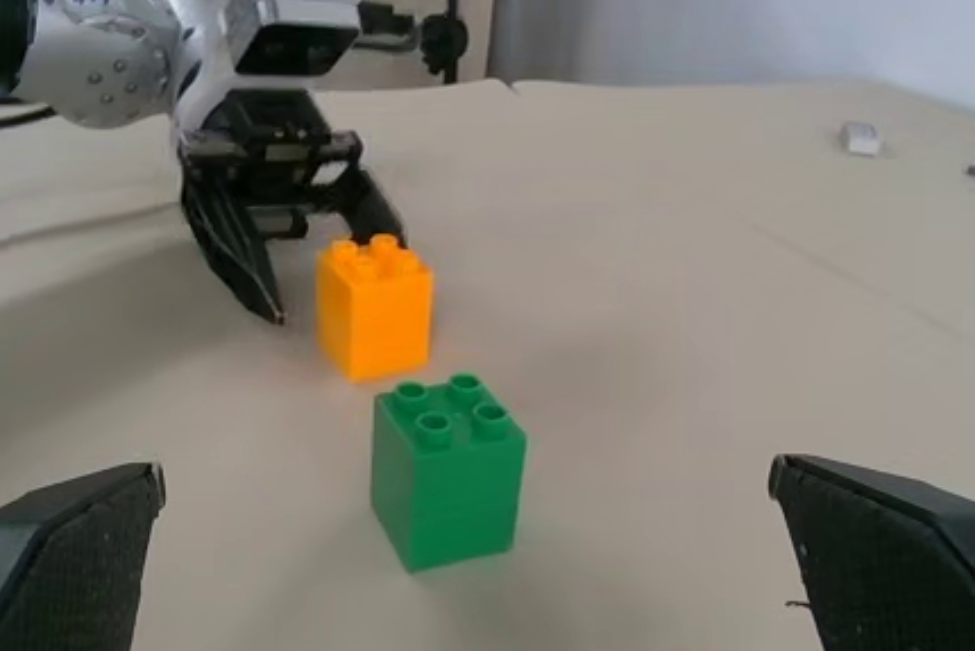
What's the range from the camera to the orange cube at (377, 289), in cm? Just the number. 30.4
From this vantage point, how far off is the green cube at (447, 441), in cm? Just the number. 22.2
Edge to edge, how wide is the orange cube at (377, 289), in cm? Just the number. 4.1
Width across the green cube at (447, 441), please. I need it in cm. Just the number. 4.2
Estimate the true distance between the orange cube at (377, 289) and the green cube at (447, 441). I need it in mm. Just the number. 98
